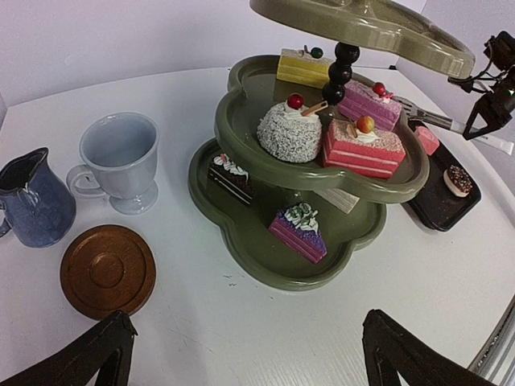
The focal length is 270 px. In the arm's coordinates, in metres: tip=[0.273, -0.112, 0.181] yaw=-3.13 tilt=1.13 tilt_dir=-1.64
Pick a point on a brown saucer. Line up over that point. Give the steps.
Brown saucer: pixel (107, 271)
Spot straight below the gripper: (215, 357)
Error right in the image: about -0.123 m
Error up in the image: about 0.074 m
Image right, in the arm's axes = (cos(yaw), sin(yaw)) = (cos(-3.13), sin(-3.13)) = (-1.000, -0.012)
Image up, in the arm's axes = (-sin(yaw), cos(yaw)) = (0.012, -1.000)
Move = error right * image right + error up * image up = -0.123 * (-1.000, -0.012) + 0.074 * (0.012, -1.000) = (0.124, -0.073) m
New position = tip + move = (0.273, -0.112) + (0.124, -0.073) = (0.397, -0.185) m
Distance to move = sqrt(0.124^2 + (-0.073)^2) = 0.144 m
Lined up before moving (within 0.02 m)? 0.144 >= 0.02, so no
